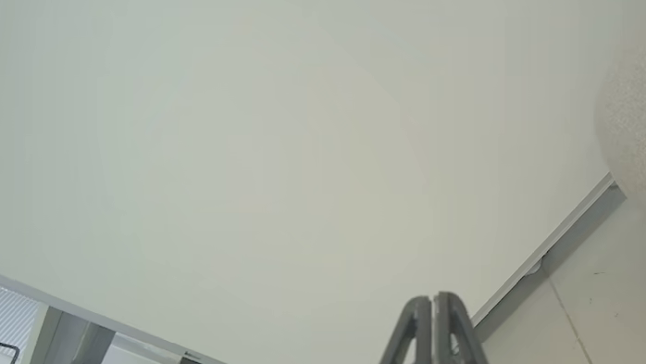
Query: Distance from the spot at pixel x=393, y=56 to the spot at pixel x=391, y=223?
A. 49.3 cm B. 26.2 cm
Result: B
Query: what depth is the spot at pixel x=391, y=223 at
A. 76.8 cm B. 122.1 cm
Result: A
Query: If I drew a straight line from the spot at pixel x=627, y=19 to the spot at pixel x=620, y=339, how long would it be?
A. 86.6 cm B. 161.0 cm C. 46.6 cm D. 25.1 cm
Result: C
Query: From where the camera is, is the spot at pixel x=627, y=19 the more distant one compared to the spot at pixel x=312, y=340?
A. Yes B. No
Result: B
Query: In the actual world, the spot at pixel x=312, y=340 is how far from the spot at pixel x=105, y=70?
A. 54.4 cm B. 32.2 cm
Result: A
